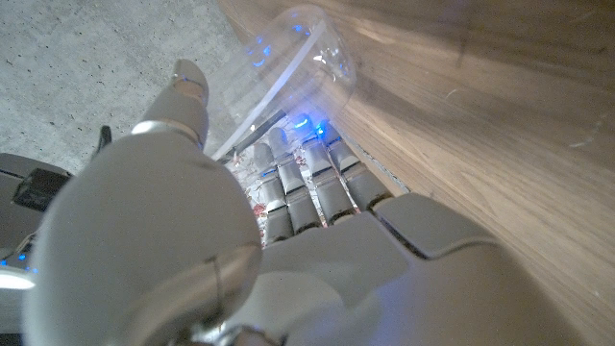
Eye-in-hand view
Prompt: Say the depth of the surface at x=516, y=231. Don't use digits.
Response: Fifteen centimetres.

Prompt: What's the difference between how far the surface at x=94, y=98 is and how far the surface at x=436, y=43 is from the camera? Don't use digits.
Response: Fifty-two centimetres.

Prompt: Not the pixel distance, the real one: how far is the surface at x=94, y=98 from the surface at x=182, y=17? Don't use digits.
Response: Thirty-four centimetres.

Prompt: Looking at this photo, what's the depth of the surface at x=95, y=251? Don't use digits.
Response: Four centimetres.

